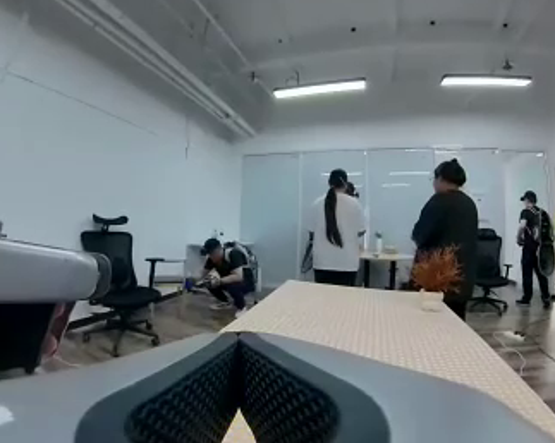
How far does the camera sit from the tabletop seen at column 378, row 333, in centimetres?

about 80.8 cm

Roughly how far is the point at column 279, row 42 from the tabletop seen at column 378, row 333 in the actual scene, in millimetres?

about 3877 mm

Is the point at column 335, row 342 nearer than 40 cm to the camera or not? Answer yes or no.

no

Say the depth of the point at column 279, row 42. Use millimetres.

about 3288 mm

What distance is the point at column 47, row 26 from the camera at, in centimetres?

about 137.8 cm

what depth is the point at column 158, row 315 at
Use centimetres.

about 266.1 cm

